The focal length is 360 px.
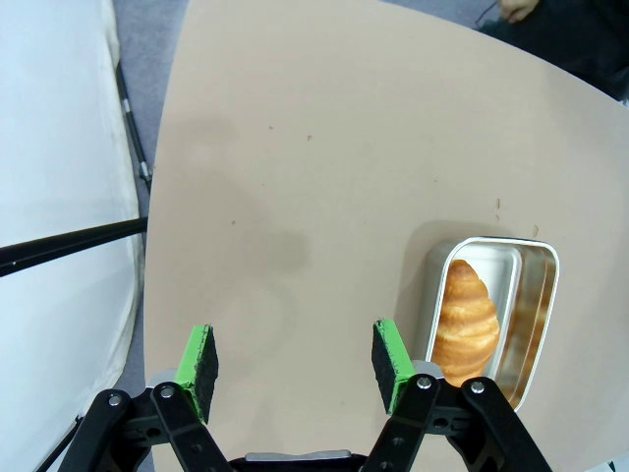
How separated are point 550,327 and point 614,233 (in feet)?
0.50

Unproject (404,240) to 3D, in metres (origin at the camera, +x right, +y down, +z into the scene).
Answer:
(0.088, -0.003, 0.313)

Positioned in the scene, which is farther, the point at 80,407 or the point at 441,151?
the point at 80,407

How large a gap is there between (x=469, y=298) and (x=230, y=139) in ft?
0.81

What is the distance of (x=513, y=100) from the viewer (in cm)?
30.1

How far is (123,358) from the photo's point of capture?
1306mm

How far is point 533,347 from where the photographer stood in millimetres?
292

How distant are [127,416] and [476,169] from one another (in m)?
0.33

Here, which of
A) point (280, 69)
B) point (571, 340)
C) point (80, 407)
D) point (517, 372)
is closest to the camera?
point (280, 69)

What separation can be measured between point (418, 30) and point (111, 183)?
46.62 inches

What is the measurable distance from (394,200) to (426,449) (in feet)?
0.94

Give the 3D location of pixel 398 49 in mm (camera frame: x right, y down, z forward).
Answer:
(85, -179, 289)

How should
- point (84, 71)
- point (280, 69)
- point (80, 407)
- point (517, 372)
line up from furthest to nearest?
1. point (80, 407)
2. point (84, 71)
3. point (517, 372)
4. point (280, 69)

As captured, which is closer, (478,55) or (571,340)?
(478,55)

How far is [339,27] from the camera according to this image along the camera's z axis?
284 mm

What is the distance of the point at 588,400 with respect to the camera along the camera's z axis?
0.36 m

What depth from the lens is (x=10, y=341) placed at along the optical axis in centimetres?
67.7

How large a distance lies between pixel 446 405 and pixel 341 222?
8.84 inches

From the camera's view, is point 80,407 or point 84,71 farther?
point 80,407

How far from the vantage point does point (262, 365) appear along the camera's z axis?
0.32 m

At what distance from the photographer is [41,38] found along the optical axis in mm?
720

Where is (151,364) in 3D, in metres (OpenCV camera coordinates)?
(-0.154, 0.120, 0.319)

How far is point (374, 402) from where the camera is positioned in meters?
0.34
